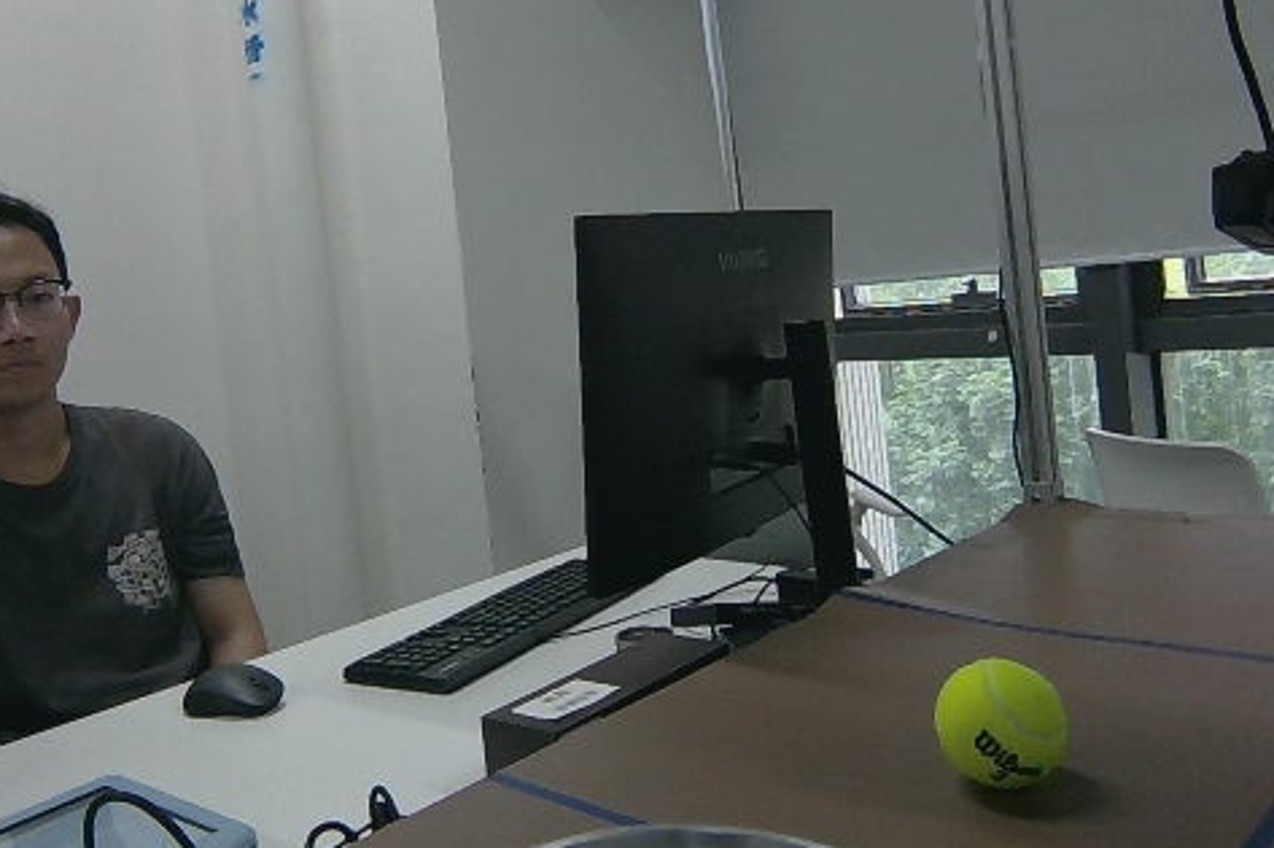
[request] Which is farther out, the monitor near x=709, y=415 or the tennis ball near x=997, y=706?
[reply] monitor
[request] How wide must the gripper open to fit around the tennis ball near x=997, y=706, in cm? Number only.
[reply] 6.7
